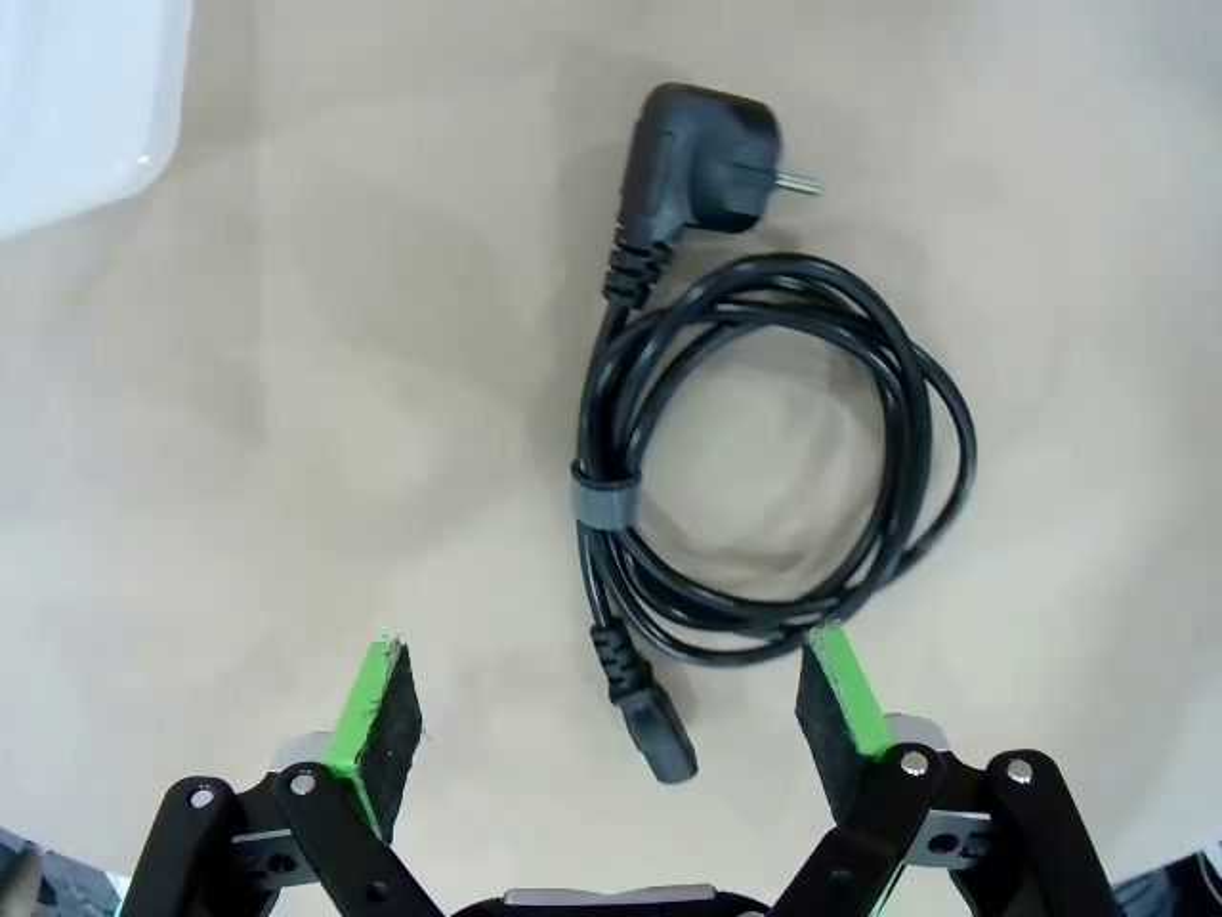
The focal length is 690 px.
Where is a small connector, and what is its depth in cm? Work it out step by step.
Position in the image: (659, 734)
Edge pixels: (620, 714), (666, 689)
Apparent size = sqrt((666 - 620)**2 + (714 - 689)**2) = 52 px
Actual size ~ 1.8 cm
Distance from the camera = focal length * actual size / apparent size = 690 * 1.8 / 52 = 23.9 cm
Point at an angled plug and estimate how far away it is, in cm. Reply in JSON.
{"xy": [705, 157], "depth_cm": 15.3}
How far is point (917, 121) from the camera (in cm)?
17.7
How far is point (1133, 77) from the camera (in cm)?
16.8
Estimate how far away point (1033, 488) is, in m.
0.221
